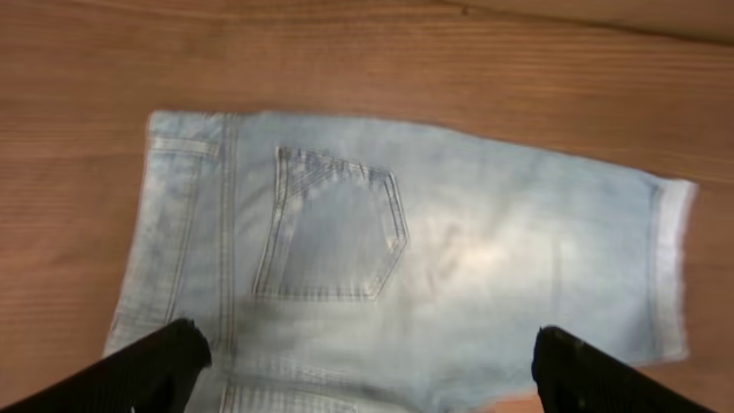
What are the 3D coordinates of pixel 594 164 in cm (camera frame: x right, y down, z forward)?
(25.3, -4.8, 41.3)

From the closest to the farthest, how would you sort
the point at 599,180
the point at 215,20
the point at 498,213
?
the point at 215,20 < the point at 498,213 < the point at 599,180

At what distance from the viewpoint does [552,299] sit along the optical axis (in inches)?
15.58

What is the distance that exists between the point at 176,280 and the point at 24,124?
6.96 inches

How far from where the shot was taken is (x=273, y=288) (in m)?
0.338

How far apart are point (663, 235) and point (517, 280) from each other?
196 mm

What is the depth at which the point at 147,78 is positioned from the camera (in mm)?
324

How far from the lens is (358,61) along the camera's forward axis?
363 millimetres

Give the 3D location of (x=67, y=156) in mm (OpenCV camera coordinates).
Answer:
(-253, -43, 309)

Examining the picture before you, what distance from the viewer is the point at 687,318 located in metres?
0.430

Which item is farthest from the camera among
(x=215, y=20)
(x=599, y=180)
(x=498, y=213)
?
(x=599, y=180)

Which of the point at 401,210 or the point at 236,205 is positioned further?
the point at 401,210

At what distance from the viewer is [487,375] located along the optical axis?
37.7 centimetres

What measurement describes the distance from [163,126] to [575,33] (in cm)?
44.0

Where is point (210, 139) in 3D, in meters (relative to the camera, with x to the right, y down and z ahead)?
(-0.141, -0.061, 0.333)

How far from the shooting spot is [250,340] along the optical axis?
1.091 ft

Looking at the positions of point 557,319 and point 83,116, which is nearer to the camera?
point 83,116

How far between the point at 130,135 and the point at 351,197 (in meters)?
0.200

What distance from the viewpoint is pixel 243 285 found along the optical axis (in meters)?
0.333

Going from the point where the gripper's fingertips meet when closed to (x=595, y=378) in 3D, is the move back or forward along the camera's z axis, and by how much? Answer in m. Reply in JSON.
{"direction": "back", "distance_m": 0.025}

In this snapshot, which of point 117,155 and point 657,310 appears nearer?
point 117,155

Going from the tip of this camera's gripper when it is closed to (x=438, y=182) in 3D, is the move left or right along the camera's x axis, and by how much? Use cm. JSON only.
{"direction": "right", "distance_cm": 7.2}

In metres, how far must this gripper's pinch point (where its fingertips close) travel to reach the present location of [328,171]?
0.269

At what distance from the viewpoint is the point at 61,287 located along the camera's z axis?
0.998 ft

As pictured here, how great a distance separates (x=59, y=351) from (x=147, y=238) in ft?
0.368

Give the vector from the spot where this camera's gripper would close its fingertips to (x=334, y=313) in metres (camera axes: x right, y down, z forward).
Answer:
(-0.031, 0.065, 0.253)

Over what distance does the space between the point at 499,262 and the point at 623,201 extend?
170mm
